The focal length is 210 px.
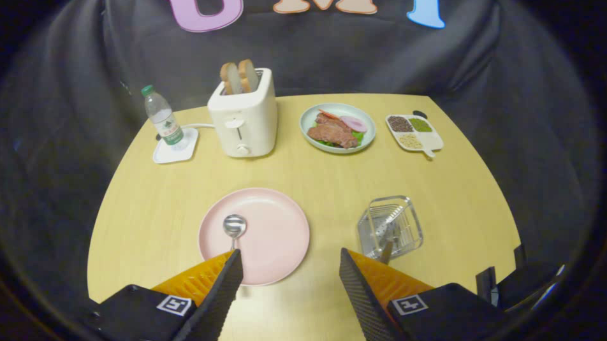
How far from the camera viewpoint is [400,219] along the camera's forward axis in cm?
32.8

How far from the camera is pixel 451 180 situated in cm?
45.1

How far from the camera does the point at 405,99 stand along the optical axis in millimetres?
730

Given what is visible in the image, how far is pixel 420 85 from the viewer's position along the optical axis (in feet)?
2.399

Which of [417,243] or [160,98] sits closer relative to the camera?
[417,243]

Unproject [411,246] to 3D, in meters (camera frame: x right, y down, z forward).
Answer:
(0.170, 0.136, 0.275)

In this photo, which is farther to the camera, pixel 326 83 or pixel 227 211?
pixel 326 83

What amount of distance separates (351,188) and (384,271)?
344 mm

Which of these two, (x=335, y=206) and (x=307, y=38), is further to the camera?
(x=307, y=38)

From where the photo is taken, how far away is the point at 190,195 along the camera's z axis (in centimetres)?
42.1

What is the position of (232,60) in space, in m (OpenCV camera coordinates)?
(-0.254, -0.461, 0.627)

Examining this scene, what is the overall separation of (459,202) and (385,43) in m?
0.654

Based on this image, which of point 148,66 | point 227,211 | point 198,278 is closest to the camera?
point 198,278

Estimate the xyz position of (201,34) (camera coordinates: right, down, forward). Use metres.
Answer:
(-0.350, -0.551, 0.511)

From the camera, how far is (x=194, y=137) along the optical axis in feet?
1.763

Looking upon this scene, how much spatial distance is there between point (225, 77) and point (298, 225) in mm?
387

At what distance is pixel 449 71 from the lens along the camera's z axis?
0.644 meters

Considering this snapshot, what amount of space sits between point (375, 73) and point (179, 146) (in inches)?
29.39

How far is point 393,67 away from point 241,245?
0.841 meters

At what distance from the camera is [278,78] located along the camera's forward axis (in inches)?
28.09

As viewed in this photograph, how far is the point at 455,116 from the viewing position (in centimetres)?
84.5

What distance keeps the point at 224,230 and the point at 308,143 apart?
1.041 ft

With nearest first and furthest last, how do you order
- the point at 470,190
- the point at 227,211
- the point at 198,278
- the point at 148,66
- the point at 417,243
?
the point at 198,278
the point at 417,243
the point at 227,211
the point at 470,190
the point at 148,66
